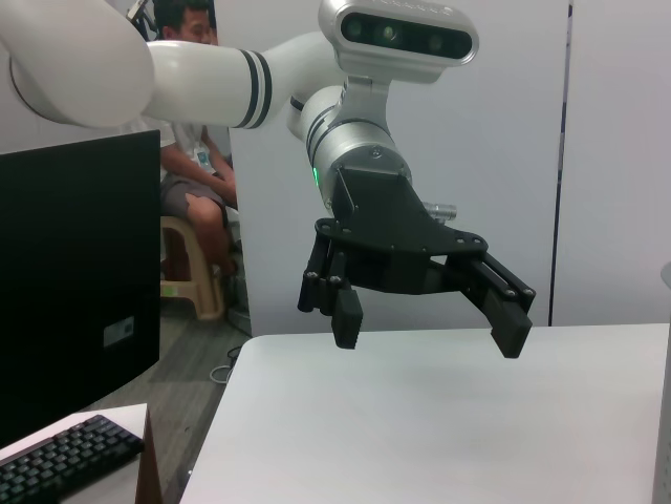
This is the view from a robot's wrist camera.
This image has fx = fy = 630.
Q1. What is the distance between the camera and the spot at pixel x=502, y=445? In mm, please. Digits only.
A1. 561

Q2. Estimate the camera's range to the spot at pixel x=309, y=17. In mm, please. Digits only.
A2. 711

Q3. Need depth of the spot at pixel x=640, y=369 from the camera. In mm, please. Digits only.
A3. 669

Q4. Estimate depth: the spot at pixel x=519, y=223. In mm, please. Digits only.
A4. 782

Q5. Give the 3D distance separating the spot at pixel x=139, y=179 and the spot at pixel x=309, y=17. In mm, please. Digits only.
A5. 300

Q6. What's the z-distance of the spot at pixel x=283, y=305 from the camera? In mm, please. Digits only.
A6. 840

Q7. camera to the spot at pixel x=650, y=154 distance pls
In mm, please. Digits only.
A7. 735

